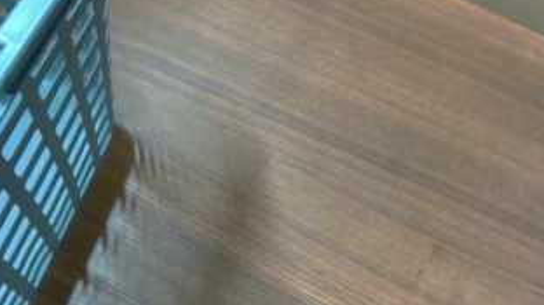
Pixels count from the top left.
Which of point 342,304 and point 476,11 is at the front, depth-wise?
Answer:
Point 342,304.
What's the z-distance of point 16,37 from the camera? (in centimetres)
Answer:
21.8cm.
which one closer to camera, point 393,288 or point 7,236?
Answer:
Point 7,236.
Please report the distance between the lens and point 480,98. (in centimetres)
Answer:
56.8cm.
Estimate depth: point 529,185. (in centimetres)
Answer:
53.1cm.
